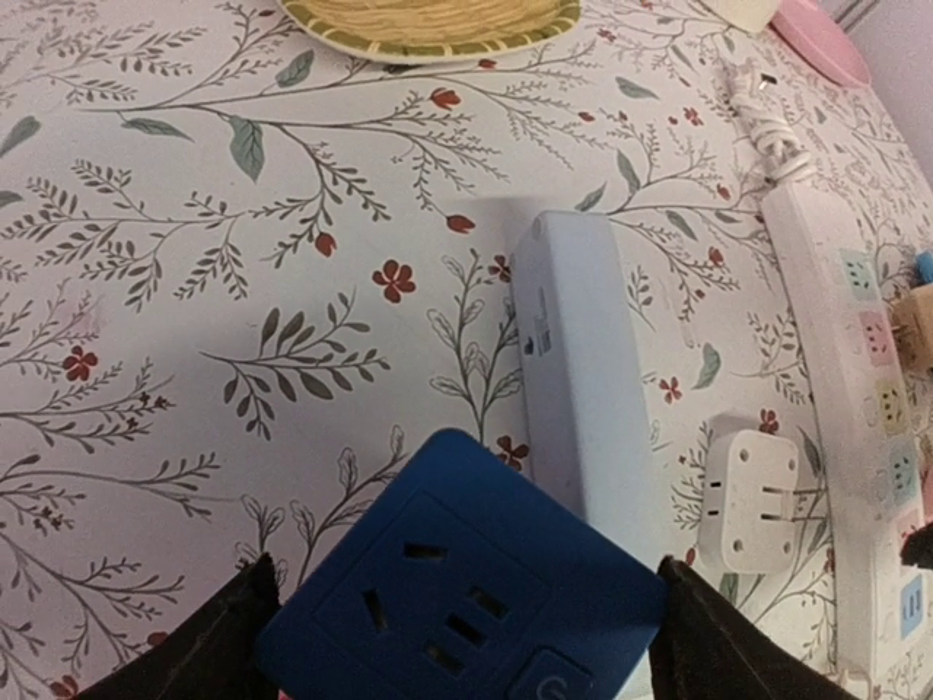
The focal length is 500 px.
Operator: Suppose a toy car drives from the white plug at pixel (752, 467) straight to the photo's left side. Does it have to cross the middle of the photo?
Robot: Yes.
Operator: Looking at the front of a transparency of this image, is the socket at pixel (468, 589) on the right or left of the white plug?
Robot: Left.
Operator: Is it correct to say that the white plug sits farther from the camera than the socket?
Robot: Yes.
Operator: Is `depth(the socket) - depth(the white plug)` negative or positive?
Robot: Negative.
